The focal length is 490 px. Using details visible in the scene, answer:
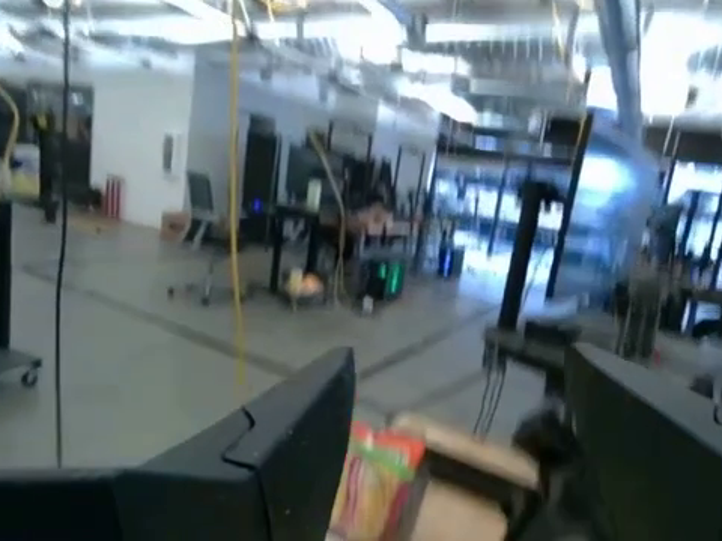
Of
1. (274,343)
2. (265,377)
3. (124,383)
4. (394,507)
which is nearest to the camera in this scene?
(394,507)

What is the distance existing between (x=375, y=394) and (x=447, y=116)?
3.28 m

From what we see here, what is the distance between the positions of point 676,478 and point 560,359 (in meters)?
1.11

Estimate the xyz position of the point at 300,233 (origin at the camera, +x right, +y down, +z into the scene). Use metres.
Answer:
(-0.607, -0.376, 5.089)

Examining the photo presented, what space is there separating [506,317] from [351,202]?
399.3cm

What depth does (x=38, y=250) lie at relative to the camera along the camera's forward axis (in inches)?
191.52

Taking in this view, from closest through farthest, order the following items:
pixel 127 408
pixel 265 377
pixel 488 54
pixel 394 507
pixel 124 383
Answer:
1. pixel 394 507
2. pixel 127 408
3. pixel 124 383
4. pixel 265 377
5. pixel 488 54

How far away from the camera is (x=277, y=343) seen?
11.940 ft

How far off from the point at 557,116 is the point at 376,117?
1889 mm

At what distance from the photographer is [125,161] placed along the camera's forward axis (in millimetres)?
5925

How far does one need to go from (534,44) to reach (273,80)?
2723 millimetres

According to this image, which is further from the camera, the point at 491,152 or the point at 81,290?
the point at 491,152

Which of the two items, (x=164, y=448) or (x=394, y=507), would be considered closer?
(x=394, y=507)

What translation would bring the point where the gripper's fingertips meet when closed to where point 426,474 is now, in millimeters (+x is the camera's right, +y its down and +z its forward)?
(69, 259, 551)

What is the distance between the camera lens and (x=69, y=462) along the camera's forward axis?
2100mm

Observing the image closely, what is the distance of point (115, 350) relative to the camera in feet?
10.48

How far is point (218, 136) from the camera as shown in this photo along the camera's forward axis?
572.0cm

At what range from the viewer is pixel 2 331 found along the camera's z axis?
2.77m

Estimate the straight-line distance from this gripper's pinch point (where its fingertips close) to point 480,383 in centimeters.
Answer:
341.9

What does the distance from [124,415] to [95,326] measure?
1283mm

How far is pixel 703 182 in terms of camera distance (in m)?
4.13

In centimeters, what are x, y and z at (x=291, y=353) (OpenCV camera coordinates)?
(-47.9, 58.4, 347.6)

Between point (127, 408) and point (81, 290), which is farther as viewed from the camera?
point (81, 290)

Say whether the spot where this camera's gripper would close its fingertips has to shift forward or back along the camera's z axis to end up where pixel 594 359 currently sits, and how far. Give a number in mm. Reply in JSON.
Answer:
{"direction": "back", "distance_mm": 18}

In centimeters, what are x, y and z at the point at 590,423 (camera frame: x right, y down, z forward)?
(4.4, 3.0, 9.0)

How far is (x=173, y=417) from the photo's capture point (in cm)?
252.2

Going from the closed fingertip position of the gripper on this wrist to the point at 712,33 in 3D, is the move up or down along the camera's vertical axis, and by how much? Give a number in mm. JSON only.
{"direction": "up", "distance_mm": 1850}
